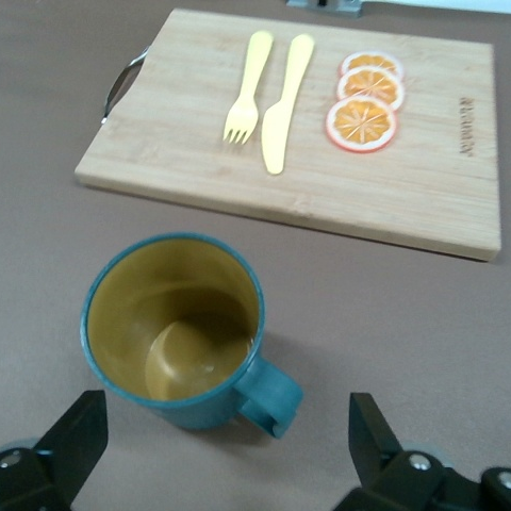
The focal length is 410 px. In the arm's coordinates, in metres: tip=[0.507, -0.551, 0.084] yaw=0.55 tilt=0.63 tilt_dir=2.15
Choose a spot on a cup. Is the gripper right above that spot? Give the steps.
Cup: at (174, 332)
Going straight down, the gripper lands at: (241, 444)
Error right in the picture ≈ -0.044 m
Error up in the picture ≈ 0.069 m
Picture right, in the arm's axes = (cos(yaw), sin(yaw)) = (cos(0.55), sin(0.55)) = (0.853, 0.523)
Picture up, in the arm's axes = (-sin(yaw), cos(yaw)) = (-0.523, 0.853)
Move = error right × picture right + error up × picture up = -0.044 × (0.853, 0.523) + 0.069 × (-0.523, 0.853) = (-0.074, 0.036) m
Target = tip + move = (0.507, -0.551) + (-0.074, 0.036) = (0.433, -0.515) m
Length of the move = √((-0.074)² + 0.036²) = 0.082 m
Lined up (within 0.02 m)? 0.082 ≥ 0.02, so no
